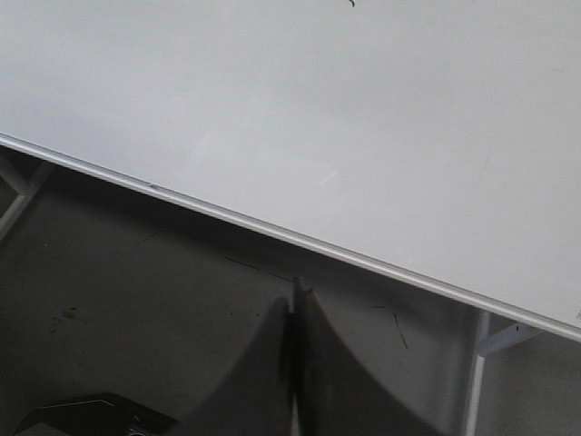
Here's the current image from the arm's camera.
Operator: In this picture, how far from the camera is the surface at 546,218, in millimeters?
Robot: 432
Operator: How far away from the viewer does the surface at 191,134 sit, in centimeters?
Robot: 49.8
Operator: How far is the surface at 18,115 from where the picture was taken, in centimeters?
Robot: 55.5
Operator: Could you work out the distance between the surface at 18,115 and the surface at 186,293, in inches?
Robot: 27.9
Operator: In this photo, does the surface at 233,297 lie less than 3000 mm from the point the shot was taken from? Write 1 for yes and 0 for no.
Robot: 1
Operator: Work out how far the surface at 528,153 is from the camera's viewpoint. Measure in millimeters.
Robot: 408
